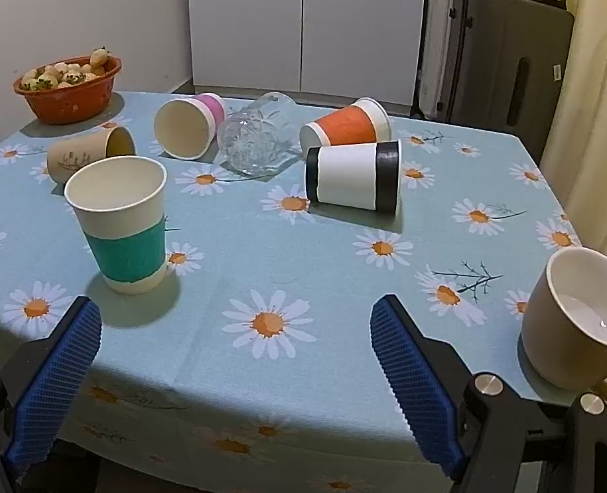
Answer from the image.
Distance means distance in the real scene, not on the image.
<question>dist the spot at pixel (x=116, y=87) to the spot at pixel (x=358, y=112)? Reply in plain English.</question>
<answer>The distance of the spot at pixel (x=116, y=87) from the spot at pixel (x=358, y=112) is about 109 cm.</answer>
<question>I wonder if the spot at pixel (x=40, y=429) is further away from the camera than the spot at pixel (x=361, y=6). Return a boolean.</question>
<answer>False</answer>
<question>Is the spot at pixel (x=21, y=18) nearer to the point the photo was taken from than the spot at pixel (x=430, y=280)? Return a boolean.</question>
<answer>False</answer>
<question>The spot at pixel (x=116, y=87) — depth? Reply in plain English.</question>
<answer>In this image, the depth of the spot at pixel (x=116, y=87) is roughly 120 cm.</answer>
<question>What's the 3D distance the spot at pixel (x=359, y=393) to the spot at pixel (x=430, y=280)? Reply in plain English.</question>
<answer>The spot at pixel (x=359, y=393) and the spot at pixel (x=430, y=280) are 13 cm apart.</answer>
<question>Between the spot at pixel (x=358, y=112) and the spot at pixel (x=359, y=393), which is further from where the shot was taken? Reply in plain English.</question>
<answer>Between the spot at pixel (x=359, y=393) and the spot at pixel (x=358, y=112), the more distant from the lens is the spot at pixel (x=358, y=112).</answer>
<question>Taking depth into account, what's the distance between the spot at pixel (x=21, y=18) and the spot at pixel (x=361, y=6)? Reply in plain English.</question>
<answer>As the crow flies, the spot at pixel (x=21, y=18) to the spot at pixel (x=361, y=6) is 126 cm.</answer>
